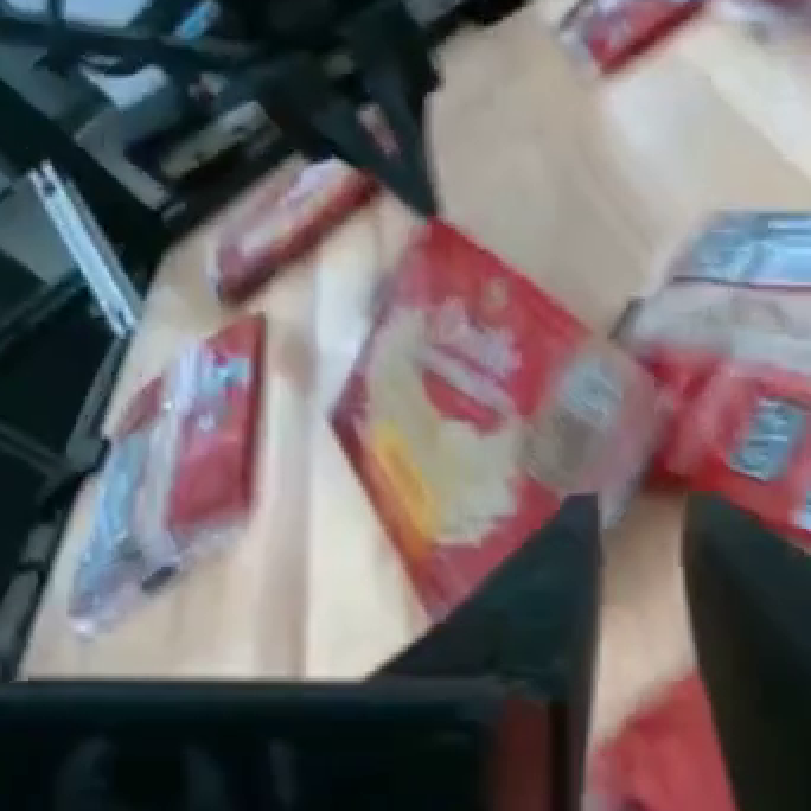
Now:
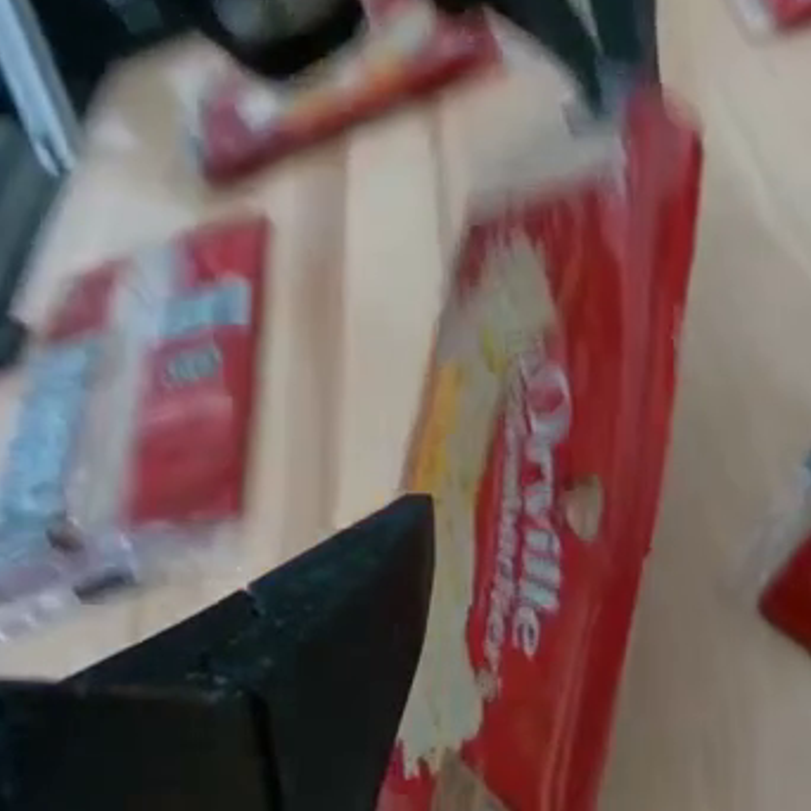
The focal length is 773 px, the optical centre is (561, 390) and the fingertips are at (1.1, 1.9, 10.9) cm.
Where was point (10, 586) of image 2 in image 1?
[98, 598]
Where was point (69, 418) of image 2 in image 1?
[134, 480]
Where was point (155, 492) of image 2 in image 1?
[188, 505]
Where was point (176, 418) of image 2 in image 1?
[202, 454]
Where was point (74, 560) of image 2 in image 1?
[138, 567]
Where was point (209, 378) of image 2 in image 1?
[225, 423]
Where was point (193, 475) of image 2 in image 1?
[213, 486]
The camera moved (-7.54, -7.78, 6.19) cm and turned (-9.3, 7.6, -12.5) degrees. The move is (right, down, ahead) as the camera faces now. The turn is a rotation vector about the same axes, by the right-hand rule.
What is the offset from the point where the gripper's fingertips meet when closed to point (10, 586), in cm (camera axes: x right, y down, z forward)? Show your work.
Same point in image 1: (98, 598)
Lens distortion: small
Corrected for the turn = (98, 598) rotated by (9.3, -7.6, 12.5) degrees = (-66, 359)
Shift in y = 359 − 586 = -227 px
Pixels from centre = 359 − 390 = -31 px
Depth = (focal length × move down − pixels from centre × move ahead) ÷ shift = (773 × (-7.78) − (-31) × 6.19) ÷ (-227) = (-6013.94 − (-191.89)) ÷ (-227) = -5822.05 ÷ (-227) = 25.6 cm
Right of the camera ≈ -18.5 cm
Down from the camera ≈ 6.6 cm
Offset = (right, down, depth) − fingertips = (-18.5, 6.6, 25.6) − (1.1, 1.9, 10.9) = (-19.6, 4.7, 14.7) cm
Would the fingertips close on that exact spot? no
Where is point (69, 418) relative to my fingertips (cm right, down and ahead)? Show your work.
Same point in image 1: (134, 480)
Lens distortion: small
Corrected for the turn = (134, 480) rotated by (9.3, -7.6, 12.5) degrees = (-9, 242)
Shift in y = 242 − 418 = -176 px
Pixels from centre = 242 − 390 = -148 px
Depth = (focal length × move down − pixels from centre × move ahead) ÷ shift = (773 × (-7.78) − (-148) × 6.19) ÷ (-176) = (-6013.94 − (-916.12)) ÷ (-176) = -5097.82 ÷ (-176) = 29.0 cm
Right of the camera ≈ -18.7 cm
Down from the camera ≈ 1.1 cm
Offset = (right, down, depth) − fingertips = (-18.7, 1.1, 29.0) − (1.1, 1.9, 10.9) = (-19.8, -0.8, 18.1) cm
Would the fingertips close on that exact spot? no
